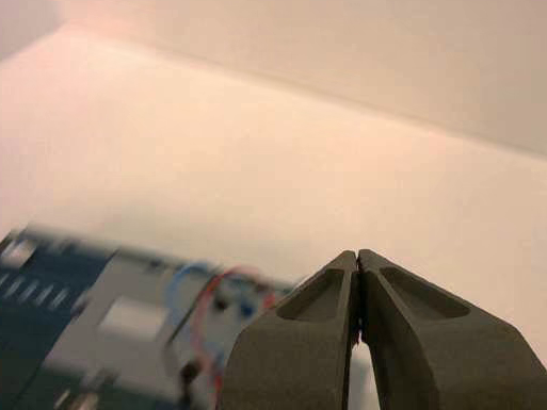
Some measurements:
Pixel [196, 25] sits 72.2 cm from the camera.
Between pixel [196, 25] and pixel [379, 196], the distance is 40.7 cm.
The estimated distance from pixel [334, 97] to pixel [432, 125] is 15.5 cm.
Of the two, pixel [334, 97] and pixel [461, 207], the one nearest the camera is pixel [461, 207].
Between pixel [432, 125] and pixel [520, 220], the nearer to the camera turns out to be pixel [520, 220].
Measured from the camera, pixel [515, 268] is 47.1 cm away.
The distance from the camera to pixel [379, 196] comes out to 55.5 cm.
